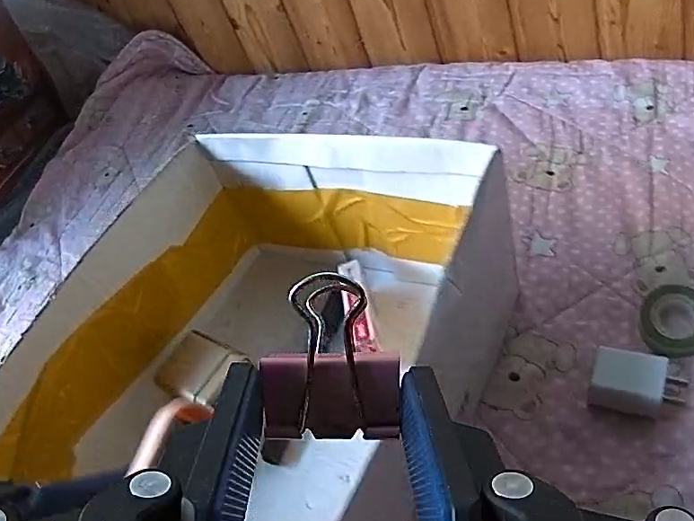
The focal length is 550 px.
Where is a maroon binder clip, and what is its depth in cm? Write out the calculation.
Position in the image: (331, 396)
Edge pixels: (270, 355), (397, 355)
Span in the image = 397 - 270 = 127 px
Real span ≈ 2.9 cm
Distance from the camera = focal length · real span / span in the image = 550 · 2.9 / 127 = 12.6 cm
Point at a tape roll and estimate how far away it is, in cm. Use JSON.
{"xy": [676, 315], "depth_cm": 28.7}
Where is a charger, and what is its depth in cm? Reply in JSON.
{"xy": [631, 384], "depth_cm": 25.8}
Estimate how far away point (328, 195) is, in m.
0.364
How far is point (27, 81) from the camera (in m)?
0.798
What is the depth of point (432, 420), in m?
0.097
